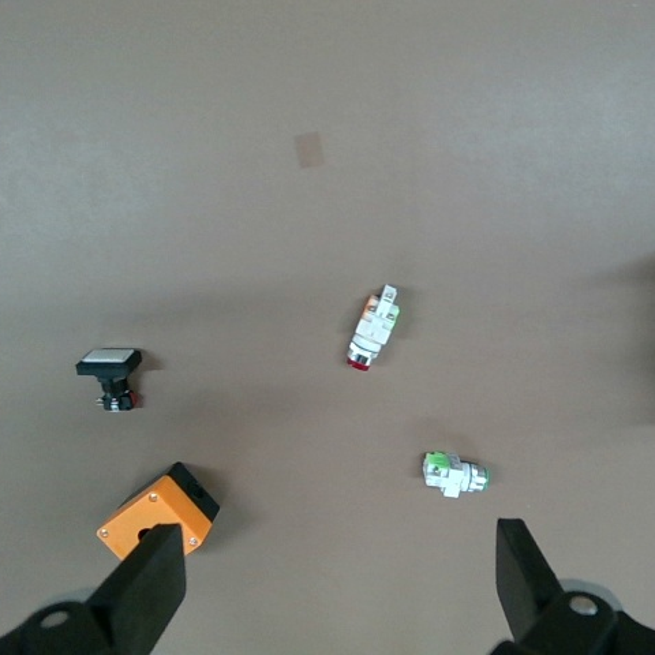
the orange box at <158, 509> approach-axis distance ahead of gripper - 323 mm
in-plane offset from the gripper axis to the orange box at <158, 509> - left 197 mm; down 134 mm
